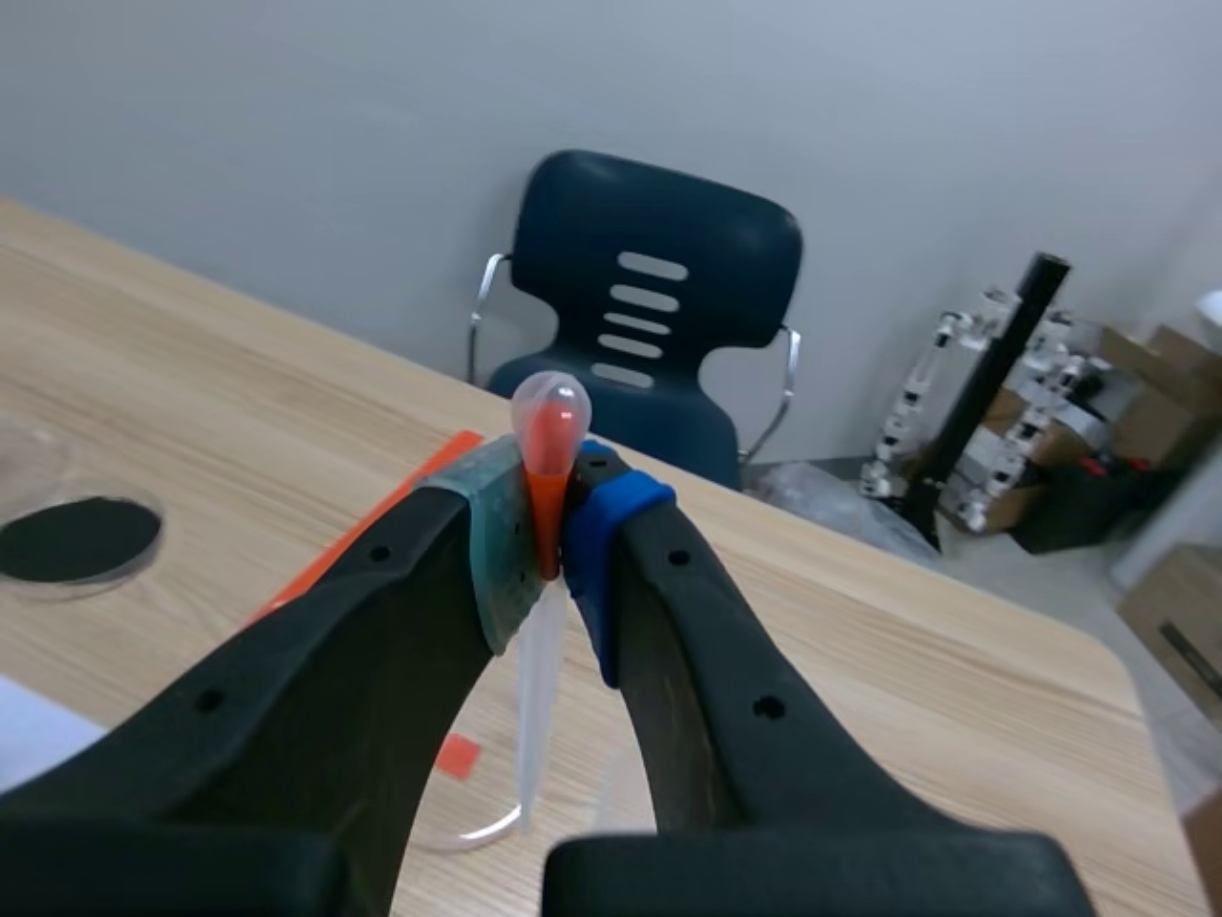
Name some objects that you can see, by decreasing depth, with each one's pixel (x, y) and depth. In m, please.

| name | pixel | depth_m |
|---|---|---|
| cardboard box | [1177, 411] | 1.931 |
| clear plastic bag | [808, 491] | 1.813 |
| cardboard box | [1175, 610] | 1.782 |
| black tube | [1045, 274] | 1.502 |
| dark blue chair | [644, 270] | 1.281 |
| petri dish | [35, 463] | 0.469 |
| petri dish | [75, 537] | 0.428 |
| petri dish | [468, 801] | 0.364 |
| white paper | [39, 734] | 0.338 |

